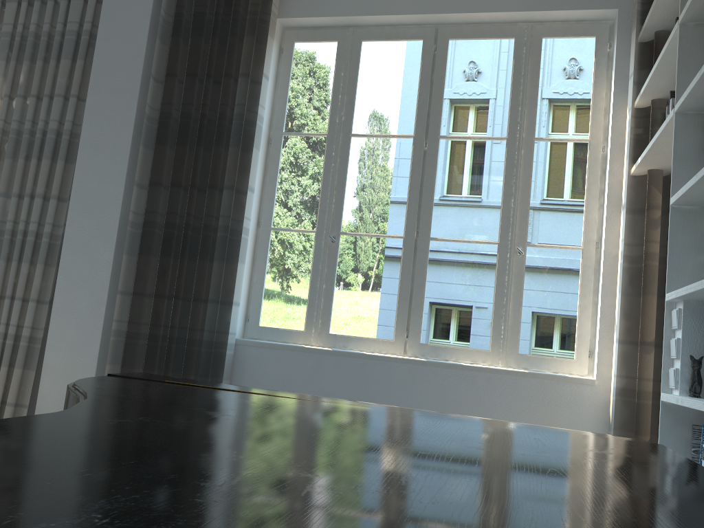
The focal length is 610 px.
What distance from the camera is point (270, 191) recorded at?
3.76 metres

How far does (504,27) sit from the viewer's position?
355cm

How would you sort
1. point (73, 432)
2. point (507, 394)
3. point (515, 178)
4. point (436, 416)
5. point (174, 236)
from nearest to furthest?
point (73, 432)
point (436, 416)
point (507, 394)
point (515, 178)
point (174, 236)

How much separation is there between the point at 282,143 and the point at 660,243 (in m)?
2.21

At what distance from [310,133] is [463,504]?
11.0ft

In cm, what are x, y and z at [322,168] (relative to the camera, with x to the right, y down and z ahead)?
(-18, -63, 370)

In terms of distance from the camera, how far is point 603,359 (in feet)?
10.1

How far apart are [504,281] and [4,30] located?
3.75m

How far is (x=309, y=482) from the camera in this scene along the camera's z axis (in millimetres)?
611

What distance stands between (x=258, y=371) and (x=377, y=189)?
1.27m

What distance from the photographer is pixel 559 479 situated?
0.76m

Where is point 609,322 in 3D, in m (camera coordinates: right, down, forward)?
(1.31, 0.26, 3.11)

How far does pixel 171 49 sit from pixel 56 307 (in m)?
1.75

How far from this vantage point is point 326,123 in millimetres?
3740

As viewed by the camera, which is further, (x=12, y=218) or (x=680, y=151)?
(x=12, y=218)

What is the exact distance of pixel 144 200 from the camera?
3815 millimetres

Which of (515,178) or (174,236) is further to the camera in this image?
(174,236)

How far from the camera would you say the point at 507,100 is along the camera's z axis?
3493 millimetres

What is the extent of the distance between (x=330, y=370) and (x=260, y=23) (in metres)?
2.17

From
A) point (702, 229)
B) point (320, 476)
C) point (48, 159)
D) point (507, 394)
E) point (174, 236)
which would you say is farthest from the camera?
point (48, 159)

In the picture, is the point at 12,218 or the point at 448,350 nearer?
the point at 448,350

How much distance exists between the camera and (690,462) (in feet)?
3.38

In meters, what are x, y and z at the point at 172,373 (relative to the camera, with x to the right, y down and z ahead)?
(-1.06, 0.60, 3.58)
